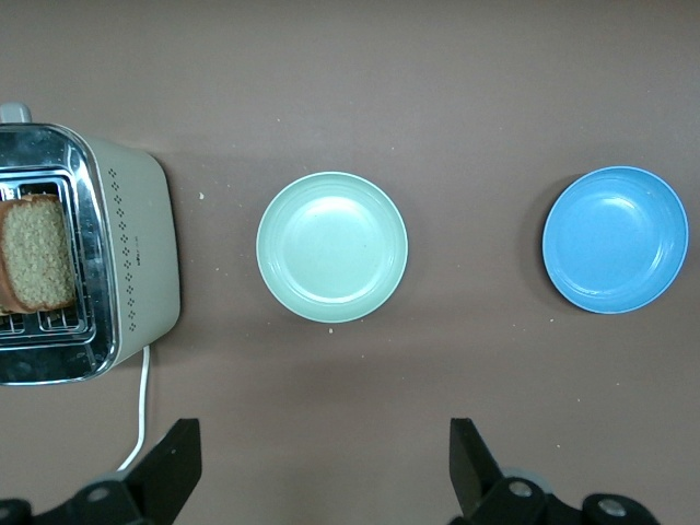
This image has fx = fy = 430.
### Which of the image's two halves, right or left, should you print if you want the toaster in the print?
left

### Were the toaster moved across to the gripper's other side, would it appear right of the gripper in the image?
yes

